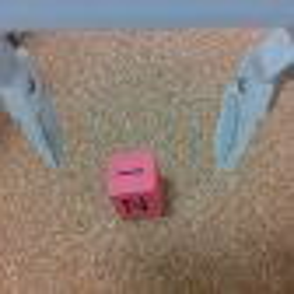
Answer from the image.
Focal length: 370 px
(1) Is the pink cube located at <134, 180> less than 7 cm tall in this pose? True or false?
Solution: True.
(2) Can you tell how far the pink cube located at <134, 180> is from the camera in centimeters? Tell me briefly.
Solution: Roughly 25.7 cm from the viewpoint.
